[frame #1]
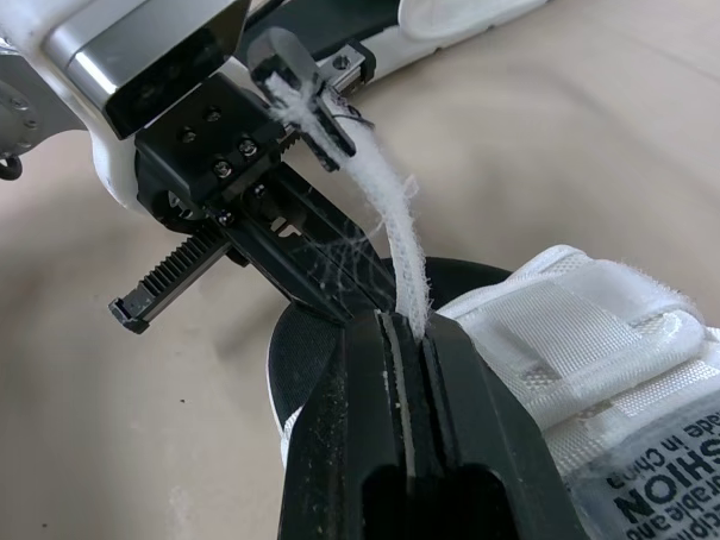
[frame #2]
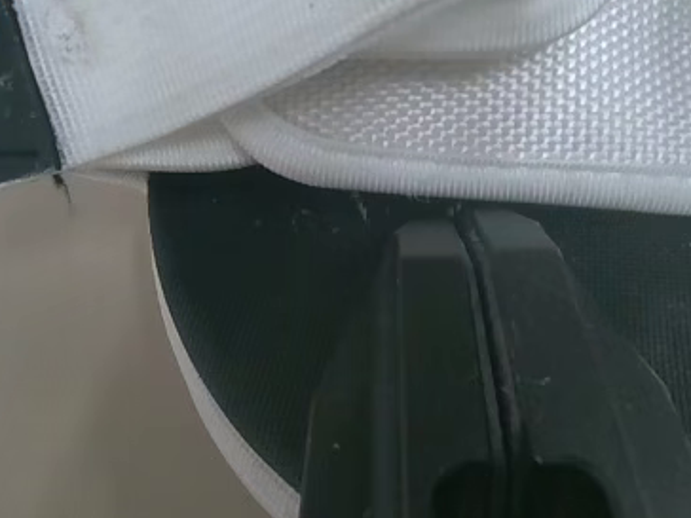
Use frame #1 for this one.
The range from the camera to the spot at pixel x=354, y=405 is 6 cm.
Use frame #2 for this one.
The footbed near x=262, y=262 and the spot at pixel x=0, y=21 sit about 5 cm from each other.
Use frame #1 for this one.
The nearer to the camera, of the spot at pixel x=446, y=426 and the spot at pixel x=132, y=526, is the spot at pixel x=446, y=426.
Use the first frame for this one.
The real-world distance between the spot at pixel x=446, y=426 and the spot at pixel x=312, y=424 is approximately 2 cm.
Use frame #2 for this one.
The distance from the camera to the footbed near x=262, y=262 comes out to 10 cm.
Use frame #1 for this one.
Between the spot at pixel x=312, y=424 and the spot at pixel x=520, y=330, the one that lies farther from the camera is the spot at pixel x=520, y=330.
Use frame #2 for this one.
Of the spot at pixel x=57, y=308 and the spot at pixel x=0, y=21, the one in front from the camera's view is the spot at pixel x=0, y=21.
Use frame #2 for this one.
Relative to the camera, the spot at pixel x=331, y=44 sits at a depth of 8 cm.
